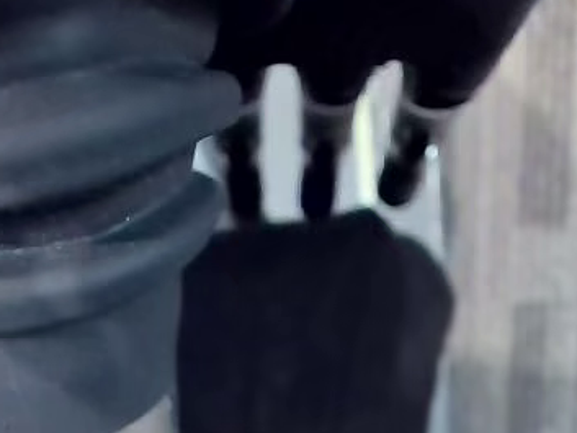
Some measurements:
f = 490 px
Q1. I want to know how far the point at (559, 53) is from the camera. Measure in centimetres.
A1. about 35.8 cm

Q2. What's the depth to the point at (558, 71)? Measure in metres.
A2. about 0.358 m

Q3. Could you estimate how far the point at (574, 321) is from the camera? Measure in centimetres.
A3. about 34.7 cm

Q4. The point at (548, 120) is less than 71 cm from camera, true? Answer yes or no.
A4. yes

